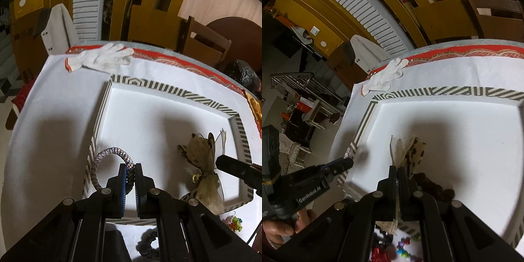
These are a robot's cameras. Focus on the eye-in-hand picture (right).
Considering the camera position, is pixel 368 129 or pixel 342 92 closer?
pixel 368 129

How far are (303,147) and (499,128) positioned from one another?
3.315 meters

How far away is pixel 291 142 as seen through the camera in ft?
7.403

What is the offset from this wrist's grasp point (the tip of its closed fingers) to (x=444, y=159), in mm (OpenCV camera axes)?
(74, -1, 44)

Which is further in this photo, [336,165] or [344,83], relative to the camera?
[344,83]

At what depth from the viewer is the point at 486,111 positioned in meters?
0.161

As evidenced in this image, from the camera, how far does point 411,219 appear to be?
0.211 feet

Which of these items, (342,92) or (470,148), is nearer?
(470,148)

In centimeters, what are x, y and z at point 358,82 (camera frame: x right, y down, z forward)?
(-30.9, -43.1, 100.8)

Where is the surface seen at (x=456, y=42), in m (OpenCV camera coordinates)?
(0.205, -0.296, 0.291)

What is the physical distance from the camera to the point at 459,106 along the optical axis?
19.3 cm

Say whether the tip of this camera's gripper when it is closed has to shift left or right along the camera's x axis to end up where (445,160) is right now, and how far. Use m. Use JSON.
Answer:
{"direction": "right", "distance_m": 0.076}

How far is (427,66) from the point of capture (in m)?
0.302

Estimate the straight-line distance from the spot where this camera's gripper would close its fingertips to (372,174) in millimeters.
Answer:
122

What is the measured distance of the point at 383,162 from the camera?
23.2 centimetres

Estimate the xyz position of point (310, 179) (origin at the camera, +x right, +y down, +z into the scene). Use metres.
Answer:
(-0.099, 0.057, 0.114)

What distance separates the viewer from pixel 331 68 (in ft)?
3.003

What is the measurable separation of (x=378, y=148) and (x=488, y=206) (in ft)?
0.741

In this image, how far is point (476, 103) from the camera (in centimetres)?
17.6

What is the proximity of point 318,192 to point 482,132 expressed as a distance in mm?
236

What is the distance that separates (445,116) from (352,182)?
0.768 feet

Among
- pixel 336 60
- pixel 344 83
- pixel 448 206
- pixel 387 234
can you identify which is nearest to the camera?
pixel 448 206

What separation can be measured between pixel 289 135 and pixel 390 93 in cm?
334.4

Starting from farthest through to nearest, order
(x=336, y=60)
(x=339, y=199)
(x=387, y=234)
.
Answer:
(x=336, y=60) → (x=339, y=199) → (x=387, y=234)

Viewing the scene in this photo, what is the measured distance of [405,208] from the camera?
2.67 inches

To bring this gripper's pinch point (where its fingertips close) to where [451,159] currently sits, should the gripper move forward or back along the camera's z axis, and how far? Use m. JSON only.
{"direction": "forward", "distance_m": 0.038}

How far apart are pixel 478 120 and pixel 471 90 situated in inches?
1.98
